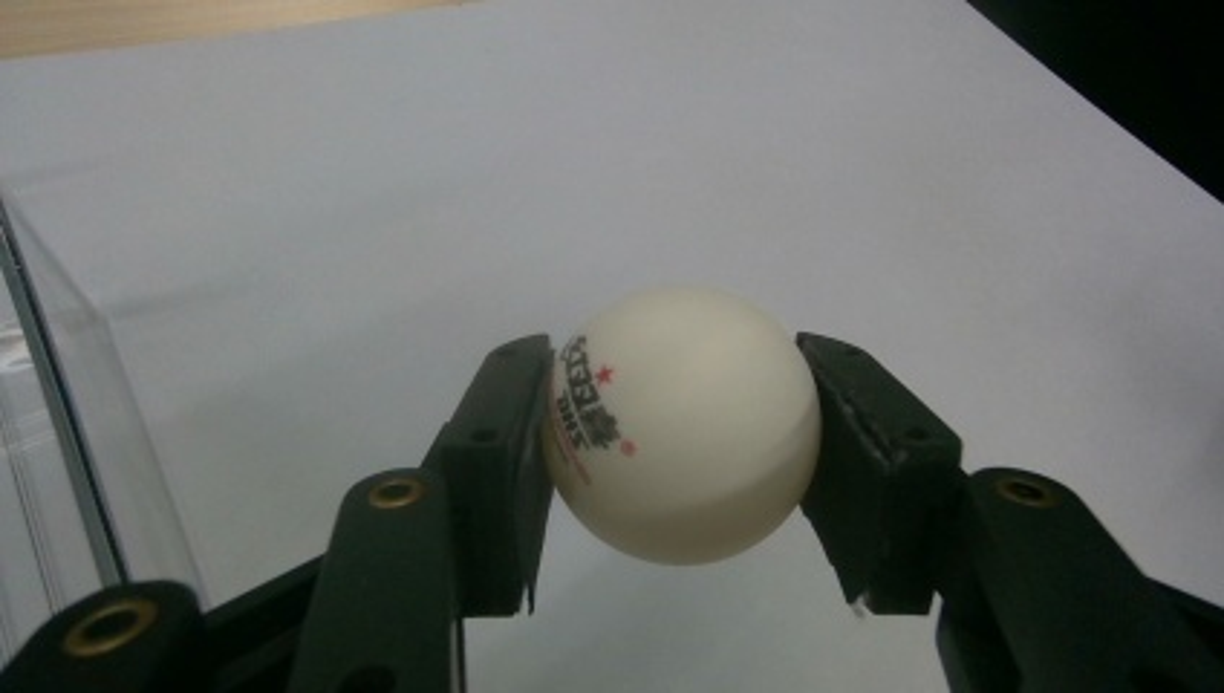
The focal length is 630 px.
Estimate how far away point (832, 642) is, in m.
0.198
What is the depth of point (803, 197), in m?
0.310
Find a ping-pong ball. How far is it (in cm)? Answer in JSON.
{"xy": [682, 425], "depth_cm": 6.8}
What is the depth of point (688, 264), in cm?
26.6
